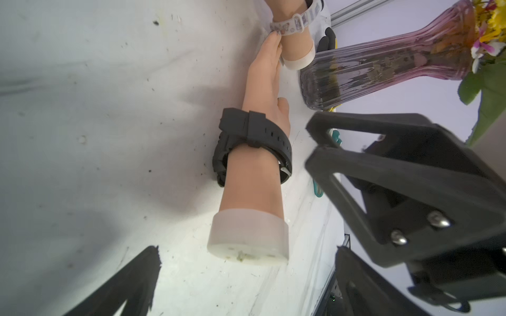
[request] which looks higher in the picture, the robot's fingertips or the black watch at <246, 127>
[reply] the black watch at <246, 127>
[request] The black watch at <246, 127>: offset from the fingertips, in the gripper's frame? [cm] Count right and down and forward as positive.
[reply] [-0.2, -4.8, 5.9]
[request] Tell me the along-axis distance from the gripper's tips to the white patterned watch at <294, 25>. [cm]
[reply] 19.5
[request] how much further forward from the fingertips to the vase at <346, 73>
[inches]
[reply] 11.1
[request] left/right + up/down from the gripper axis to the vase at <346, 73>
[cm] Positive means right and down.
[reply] [17.6, -6.9]
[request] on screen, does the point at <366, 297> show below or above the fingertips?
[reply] below
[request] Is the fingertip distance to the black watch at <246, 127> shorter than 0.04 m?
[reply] no
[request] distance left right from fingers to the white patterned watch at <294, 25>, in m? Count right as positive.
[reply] 0.055
